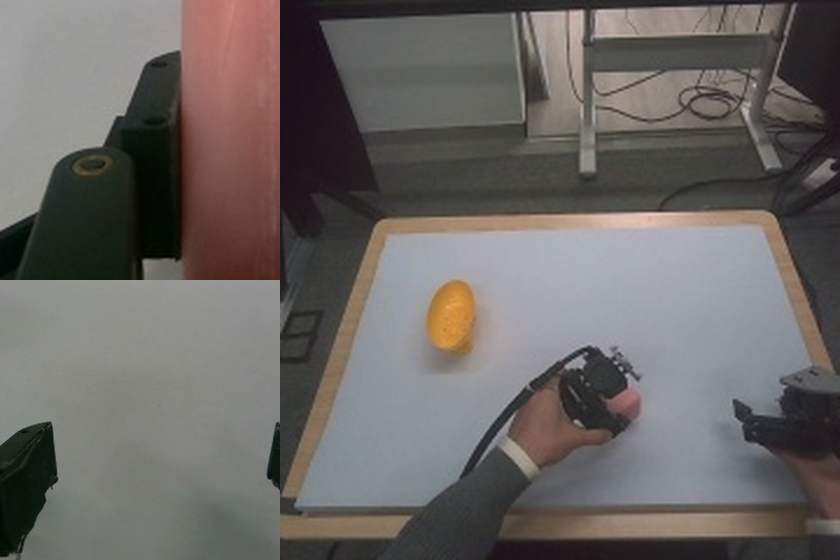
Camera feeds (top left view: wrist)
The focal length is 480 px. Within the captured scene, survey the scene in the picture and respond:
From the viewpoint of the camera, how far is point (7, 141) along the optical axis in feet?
0.469

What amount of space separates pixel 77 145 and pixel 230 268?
0.077 m

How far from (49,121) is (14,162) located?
0.015 m

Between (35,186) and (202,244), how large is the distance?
0.250 feet

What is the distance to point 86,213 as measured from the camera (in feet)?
0.224

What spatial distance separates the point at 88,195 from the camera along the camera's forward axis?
0.236 ft

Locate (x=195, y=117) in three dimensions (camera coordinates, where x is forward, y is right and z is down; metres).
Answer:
(0.076, 0.009, -0.004)

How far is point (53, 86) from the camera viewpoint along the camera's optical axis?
14.1 centimetres

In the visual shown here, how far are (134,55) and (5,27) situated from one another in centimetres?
3.7

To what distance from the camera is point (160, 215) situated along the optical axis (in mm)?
82

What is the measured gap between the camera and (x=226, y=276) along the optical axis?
74 mm

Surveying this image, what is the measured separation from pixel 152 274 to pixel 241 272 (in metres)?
0.069

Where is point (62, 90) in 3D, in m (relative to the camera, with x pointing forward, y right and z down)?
(0.141, -0.021, -0.014)

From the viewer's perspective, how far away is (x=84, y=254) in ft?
0.200

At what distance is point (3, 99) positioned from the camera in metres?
0.143

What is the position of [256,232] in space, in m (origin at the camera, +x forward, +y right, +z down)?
(0.070, 0.018, 0.014)

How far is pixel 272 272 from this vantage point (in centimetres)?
7.0

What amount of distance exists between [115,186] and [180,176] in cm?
1.4
